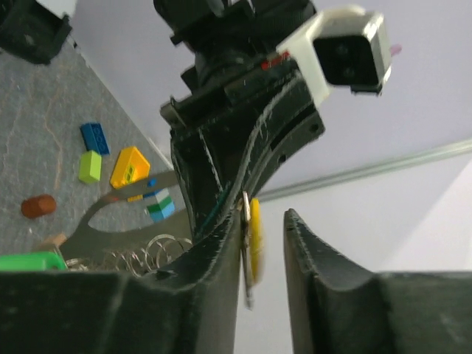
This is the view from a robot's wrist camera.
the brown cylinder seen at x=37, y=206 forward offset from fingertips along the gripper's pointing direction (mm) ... 159
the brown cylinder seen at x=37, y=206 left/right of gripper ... left
